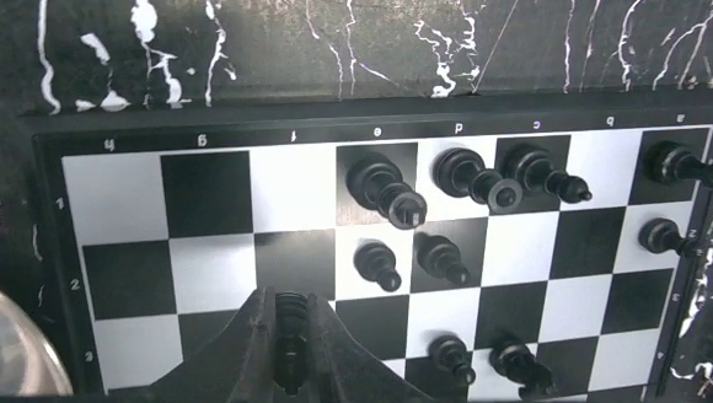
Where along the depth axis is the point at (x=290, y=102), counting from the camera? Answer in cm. 20.6 cm
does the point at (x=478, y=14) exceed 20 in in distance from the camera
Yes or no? No
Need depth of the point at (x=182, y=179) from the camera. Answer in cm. 18.7 cm
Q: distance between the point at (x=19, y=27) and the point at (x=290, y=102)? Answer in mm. 98 mm
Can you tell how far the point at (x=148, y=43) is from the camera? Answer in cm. 18.7 cm
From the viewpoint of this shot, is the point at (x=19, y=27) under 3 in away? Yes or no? No
